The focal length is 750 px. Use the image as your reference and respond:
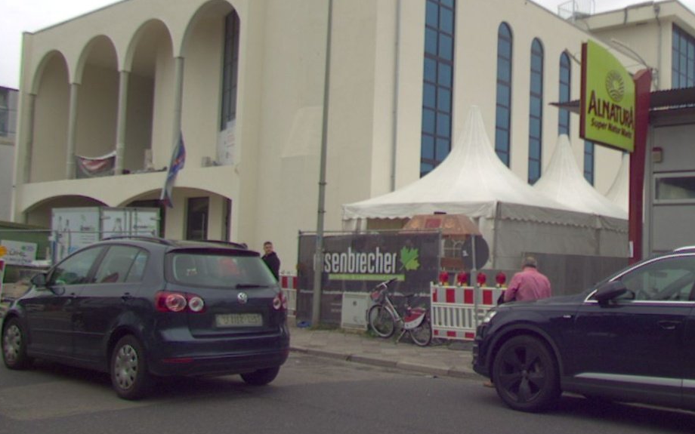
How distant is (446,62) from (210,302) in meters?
20.2

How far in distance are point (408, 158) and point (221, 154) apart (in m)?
9.57

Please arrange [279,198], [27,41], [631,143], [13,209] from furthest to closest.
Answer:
1. [13,209]
2. [27,41]
3. [279,198]
4. [631,143]

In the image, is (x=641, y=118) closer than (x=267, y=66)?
Yes

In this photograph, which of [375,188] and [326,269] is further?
[375,188]

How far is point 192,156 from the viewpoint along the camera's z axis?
32052 millimetres

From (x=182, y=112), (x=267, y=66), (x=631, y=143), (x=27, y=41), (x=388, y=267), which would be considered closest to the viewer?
(x=631, y=143)

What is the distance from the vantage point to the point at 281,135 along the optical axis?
26.1 m

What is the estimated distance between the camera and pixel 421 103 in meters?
24.8

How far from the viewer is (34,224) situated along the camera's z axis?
129ft

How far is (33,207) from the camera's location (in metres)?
37.9

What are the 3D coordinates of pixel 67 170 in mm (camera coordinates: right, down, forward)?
(-12444, -2058, 35841)

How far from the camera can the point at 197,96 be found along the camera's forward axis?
32.1m

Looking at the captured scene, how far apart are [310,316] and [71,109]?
3121 cm

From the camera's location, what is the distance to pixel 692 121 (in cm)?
1543

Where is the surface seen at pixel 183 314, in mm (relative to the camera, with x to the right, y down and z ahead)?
(-1486, 874, 7215)

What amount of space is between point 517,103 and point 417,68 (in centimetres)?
617

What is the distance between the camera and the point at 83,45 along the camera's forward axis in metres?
35.6

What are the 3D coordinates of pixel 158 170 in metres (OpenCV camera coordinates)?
(-8.08, -1.94, 33.99)

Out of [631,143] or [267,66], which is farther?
[267,66]

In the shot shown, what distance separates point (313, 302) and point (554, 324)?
98.0 inches

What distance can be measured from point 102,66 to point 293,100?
1877 centimetres

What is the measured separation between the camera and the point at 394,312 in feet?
45.2
